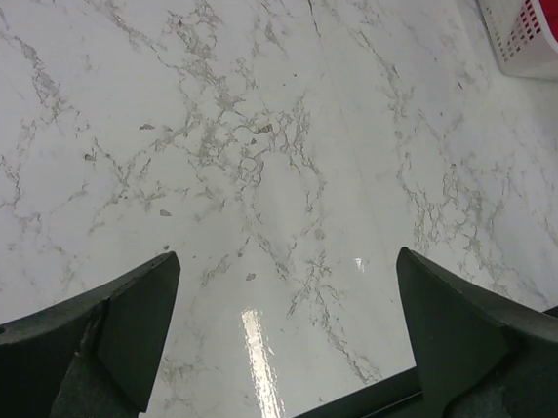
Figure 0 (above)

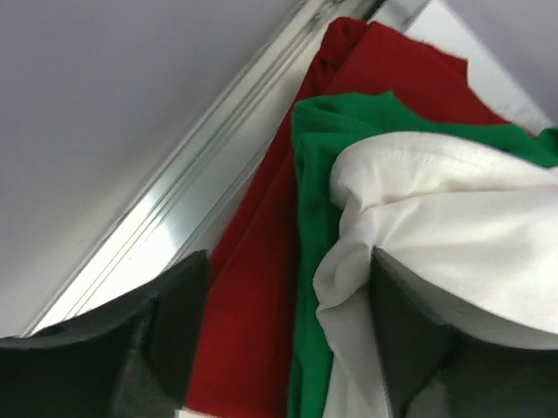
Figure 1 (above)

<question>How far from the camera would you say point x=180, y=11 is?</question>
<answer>about 197mm</answer>
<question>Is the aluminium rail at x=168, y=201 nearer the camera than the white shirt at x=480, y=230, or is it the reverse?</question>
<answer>the white shirt</answer>
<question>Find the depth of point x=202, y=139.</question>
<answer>about 201mm</answer>
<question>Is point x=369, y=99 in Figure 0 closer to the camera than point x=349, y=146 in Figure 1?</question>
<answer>no</answer>
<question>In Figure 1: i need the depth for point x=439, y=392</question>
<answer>about 76mm</answer>
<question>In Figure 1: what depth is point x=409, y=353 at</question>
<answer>about 96mm</answer>
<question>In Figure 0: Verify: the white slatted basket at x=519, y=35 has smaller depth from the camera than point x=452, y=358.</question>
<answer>no</answer>
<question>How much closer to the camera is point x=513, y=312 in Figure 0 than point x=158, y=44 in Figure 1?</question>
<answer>113mm</answer>
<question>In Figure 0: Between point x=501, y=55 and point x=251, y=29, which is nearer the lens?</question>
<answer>point x=251, y=29</answer>
